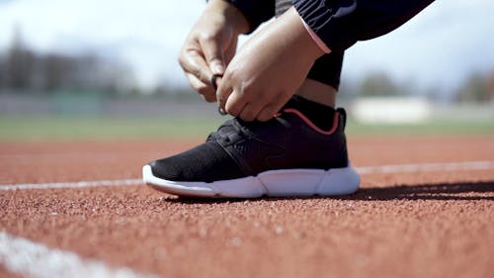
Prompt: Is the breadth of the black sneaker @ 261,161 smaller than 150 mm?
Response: yes

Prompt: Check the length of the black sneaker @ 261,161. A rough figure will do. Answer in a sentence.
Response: Lengthwise, the black sneaker @ 261,161 comes in at around 262 mm.

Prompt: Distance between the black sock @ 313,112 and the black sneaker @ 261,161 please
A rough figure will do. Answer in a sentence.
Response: The 3D distance between the black sock @ 313,112 and the black sneaker @ 261,161 comes to 99 mm.

